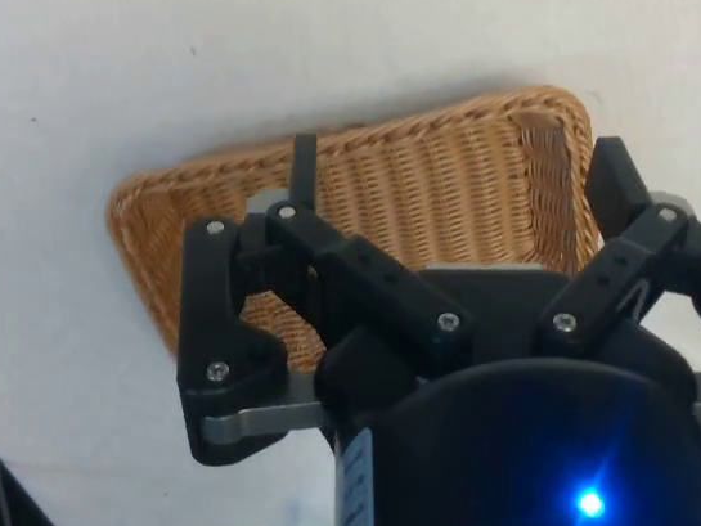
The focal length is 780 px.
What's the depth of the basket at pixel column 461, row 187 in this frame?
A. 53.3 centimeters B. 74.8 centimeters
A
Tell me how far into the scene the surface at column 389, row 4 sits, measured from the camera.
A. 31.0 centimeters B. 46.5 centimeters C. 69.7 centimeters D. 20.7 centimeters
B
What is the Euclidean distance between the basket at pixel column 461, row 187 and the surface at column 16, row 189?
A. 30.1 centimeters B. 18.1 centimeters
A
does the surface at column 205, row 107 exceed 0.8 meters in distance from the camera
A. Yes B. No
B
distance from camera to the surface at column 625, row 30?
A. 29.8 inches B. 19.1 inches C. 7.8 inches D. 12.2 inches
B
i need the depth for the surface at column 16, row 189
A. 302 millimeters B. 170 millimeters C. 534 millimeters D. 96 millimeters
C
